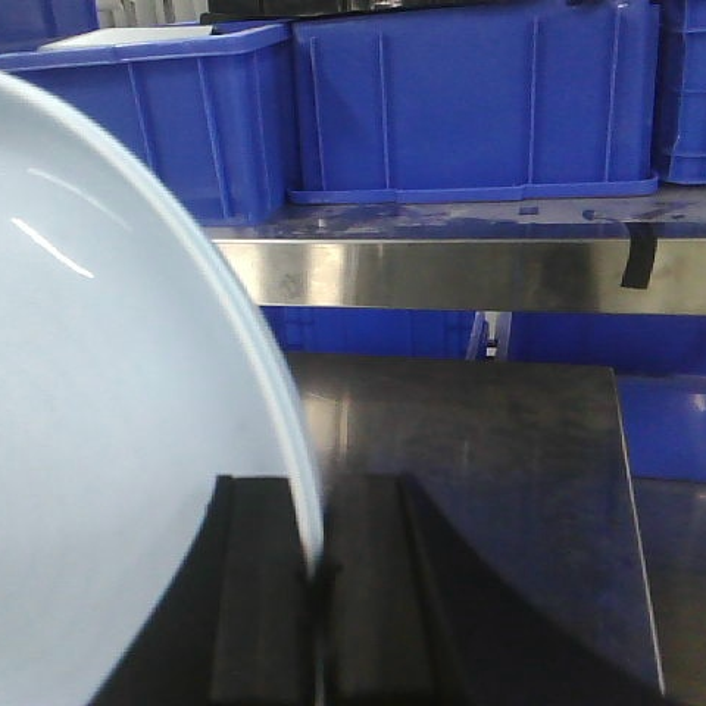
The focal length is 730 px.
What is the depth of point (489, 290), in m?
0.556
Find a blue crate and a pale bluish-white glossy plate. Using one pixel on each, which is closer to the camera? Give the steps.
Blue crate: pixel (503, 99), depth ≈ 65.9 cm
Pale bluish-white glossy plate: pixel (58, 359), depth ≈ 14.8 cm
Depths: 14.8 < 65.9
Closer to the camera: pale bluish-white glossy plate
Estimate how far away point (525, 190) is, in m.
0.669
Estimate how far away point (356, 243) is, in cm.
57.2
